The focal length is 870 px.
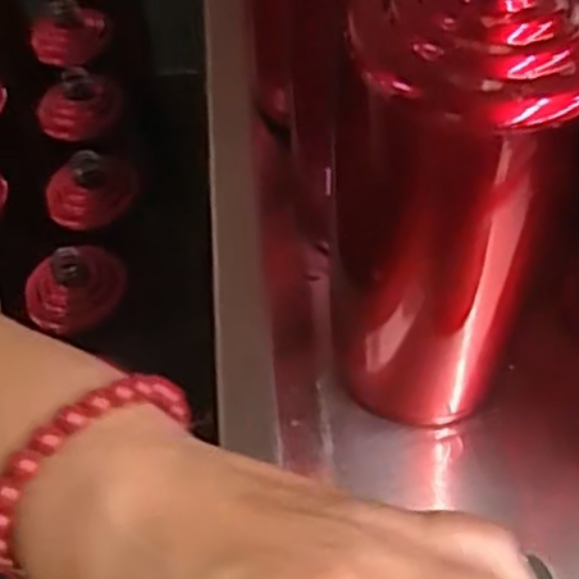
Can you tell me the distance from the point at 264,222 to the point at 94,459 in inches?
9.08

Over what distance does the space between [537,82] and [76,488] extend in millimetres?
157

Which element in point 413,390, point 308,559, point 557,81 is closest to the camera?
point 308,559

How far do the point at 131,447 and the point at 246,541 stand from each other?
43 mm

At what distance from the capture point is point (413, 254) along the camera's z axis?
12.91 inches

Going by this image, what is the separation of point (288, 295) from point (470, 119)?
206 mm

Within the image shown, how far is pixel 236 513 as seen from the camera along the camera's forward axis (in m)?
0.201

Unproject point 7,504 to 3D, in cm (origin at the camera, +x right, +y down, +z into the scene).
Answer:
(-6.7, 5.2, 21.3)

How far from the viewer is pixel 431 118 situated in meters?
0.241

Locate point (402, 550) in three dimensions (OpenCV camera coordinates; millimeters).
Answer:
(27, 61, 199)

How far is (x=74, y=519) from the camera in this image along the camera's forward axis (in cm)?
20.5

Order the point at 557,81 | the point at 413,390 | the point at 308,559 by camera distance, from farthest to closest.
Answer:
the point at 413,390, the point at 557,81, the point at 308,559

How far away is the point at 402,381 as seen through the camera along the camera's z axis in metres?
0.349

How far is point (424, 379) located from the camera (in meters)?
0.345

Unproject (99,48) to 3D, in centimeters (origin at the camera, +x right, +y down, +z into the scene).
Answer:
(-17.4, -22.2, 84.4)

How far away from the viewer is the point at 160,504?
204mm

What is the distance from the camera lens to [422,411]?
351mm

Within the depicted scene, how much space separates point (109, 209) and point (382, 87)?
1.653 feet

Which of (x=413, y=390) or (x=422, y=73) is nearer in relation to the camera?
(x=422, y=73)

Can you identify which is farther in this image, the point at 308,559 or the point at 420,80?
the point at 420,80

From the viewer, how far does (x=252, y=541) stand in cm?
19.2

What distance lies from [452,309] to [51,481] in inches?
6.62

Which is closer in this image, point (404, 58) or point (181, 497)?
point (181, 497)
